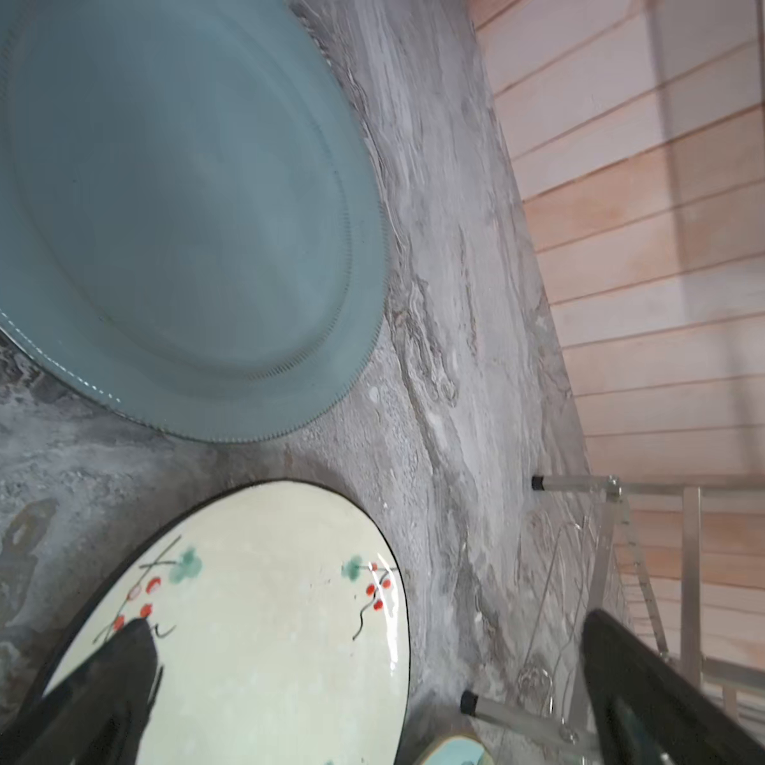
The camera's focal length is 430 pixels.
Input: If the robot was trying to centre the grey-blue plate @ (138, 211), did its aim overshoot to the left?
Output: no
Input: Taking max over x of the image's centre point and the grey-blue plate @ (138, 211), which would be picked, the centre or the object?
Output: the centre
